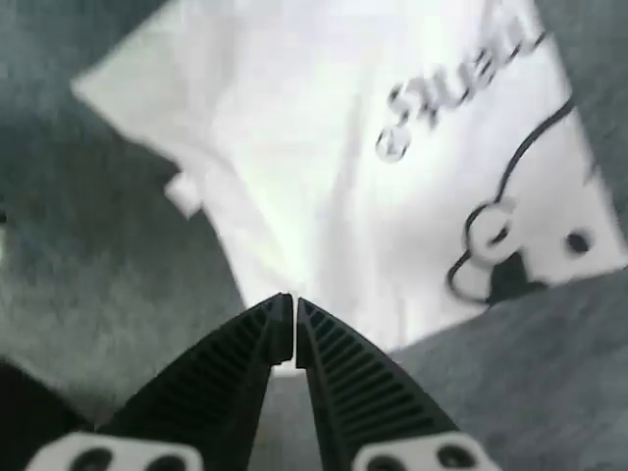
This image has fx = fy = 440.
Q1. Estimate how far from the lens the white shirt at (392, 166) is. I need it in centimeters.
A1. Estimated at 19.5 cm.

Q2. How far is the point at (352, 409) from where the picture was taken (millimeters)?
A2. About 88 mm.

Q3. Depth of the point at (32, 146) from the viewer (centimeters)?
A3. About 18.9 cm.

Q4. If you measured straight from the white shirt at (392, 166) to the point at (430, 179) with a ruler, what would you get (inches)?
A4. It comes to 0.7 in.

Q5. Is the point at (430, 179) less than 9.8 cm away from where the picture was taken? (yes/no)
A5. No

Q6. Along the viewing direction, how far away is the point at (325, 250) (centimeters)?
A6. Its depth is about 21.0 cm.

